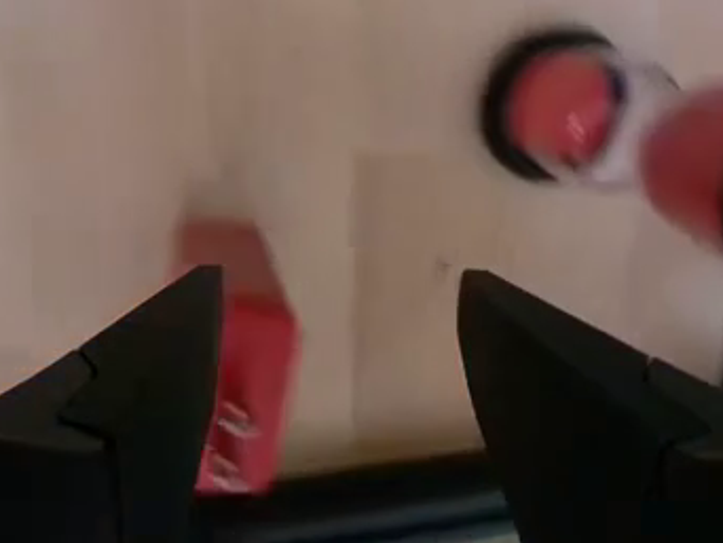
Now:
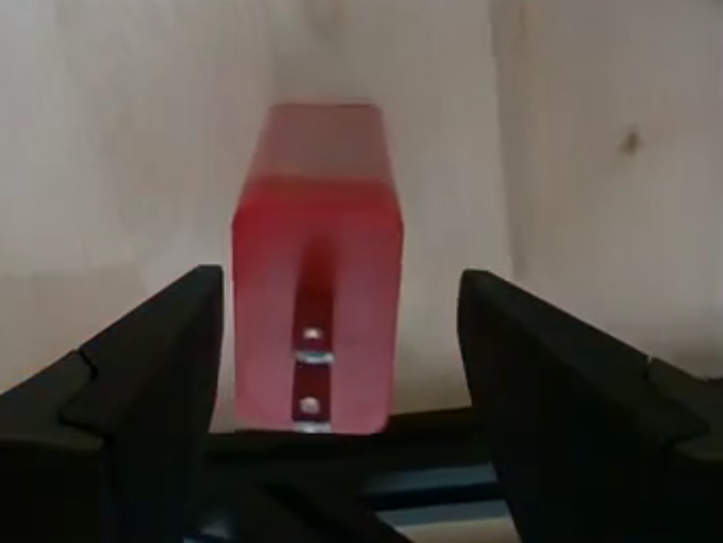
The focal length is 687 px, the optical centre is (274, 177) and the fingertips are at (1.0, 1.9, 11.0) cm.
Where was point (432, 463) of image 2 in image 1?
[293, 522]
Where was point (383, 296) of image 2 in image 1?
[272, 384]
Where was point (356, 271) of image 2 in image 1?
[257, 364]
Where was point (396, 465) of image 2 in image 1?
[264, 525]
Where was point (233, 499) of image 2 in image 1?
out of view
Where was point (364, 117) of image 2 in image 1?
[252, 239]
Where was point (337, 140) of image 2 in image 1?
[236, 257]
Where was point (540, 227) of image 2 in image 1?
[376, 332]
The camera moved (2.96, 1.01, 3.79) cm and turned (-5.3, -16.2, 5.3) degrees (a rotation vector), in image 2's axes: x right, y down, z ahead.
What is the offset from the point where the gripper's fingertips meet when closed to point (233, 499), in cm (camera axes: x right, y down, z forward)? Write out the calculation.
In image 1: out of view, so can't triangulate
Depth ≈ 17.4 cm
Right of the camera = (x - centre x) * depth / focal length = (233 - 274) * 17.4 / 687 = -1.0 cm
Down from the camera = (y - centre y) * depth / focal length = (499 - 177) * 17.4 / 687 = 8.2 cm
Offset = (right, down, depth) - fingertips = (-1.0, 8.2, 17.4) - (1.0, 1.9, 11.0) = (-2.0, 6.3, 6.4) cm
Is that point where the fingertips would close? no
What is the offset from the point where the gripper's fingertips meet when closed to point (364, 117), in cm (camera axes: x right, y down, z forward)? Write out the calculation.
In image 1: (252, 239)
Lens distortion: small
Without the rotation = (252, 239) rotated by (5.3, 16.2, -5.3) degrees = (453, 169)
Shift in x = 453 - 364 = 89 px
Pixels from centre = 453 - 274 = 179 px
Depth = (focal length * move right - pixels from centre * move ahead) / shift = (687 * 2.96 - 179 * 3.79) / 89 = (2033.52 - 678.41) / 89 = 1355.11 / 89 = 15.2 cm
Right of the camera = (x - centre x) * depth / focal length = (364 - 274) * 15.2 / 687 = 2.0 cm
Down from the camera = (y - centre y) * depth / focal length = (117 - 177) * 15.2 / 687 = -1.3 cm
Offset = (right, down, depth) - fingertips = (2.0, -1.3, 15.2) - (1.0, 1.9, 11.0) = (1.0, -3.2, 4.2) cm
Is that point where the fingertips would close? no
